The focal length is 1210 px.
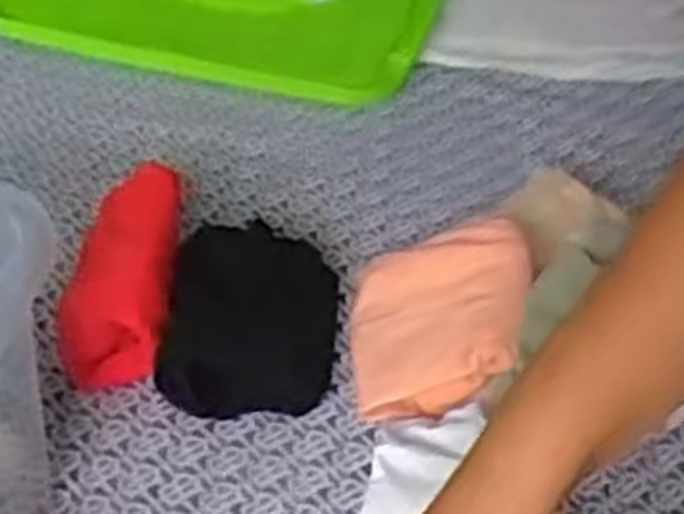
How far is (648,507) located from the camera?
0.636 metres

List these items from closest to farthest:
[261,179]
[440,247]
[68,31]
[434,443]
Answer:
[434,443] < [440,247] < [261,179] < [68,31]

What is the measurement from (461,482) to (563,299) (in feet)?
0.781

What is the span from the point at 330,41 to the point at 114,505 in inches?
16.91

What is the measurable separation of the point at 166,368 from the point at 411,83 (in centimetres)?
36.5

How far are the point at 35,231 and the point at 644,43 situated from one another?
1.907 feet

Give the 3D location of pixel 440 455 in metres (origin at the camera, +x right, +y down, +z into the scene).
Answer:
(0.051, 0.103, 0.623)

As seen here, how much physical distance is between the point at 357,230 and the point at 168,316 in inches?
6.95

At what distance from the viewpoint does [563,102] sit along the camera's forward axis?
0.909 meters

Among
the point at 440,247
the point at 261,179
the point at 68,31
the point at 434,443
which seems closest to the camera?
the point at 434,443

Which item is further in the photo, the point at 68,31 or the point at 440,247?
the point at 68,31

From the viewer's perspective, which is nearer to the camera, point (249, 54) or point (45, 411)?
point (45, 411)

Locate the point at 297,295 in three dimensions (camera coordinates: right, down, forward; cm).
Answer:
(-2.5, 2.2, 70.2)

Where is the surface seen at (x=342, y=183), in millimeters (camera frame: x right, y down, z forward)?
(1, -49, 830)

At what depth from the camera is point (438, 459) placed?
62.2 centimetres

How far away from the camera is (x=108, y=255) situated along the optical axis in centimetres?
67.5

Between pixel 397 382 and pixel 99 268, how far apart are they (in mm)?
174

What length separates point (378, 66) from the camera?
92.7 centimetres

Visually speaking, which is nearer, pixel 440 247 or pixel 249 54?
pixel 440 247

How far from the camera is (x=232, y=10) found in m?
0.965

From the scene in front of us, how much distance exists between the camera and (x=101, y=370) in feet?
2.233

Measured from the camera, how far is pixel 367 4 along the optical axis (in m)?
0.966

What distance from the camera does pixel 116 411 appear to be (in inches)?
26.73
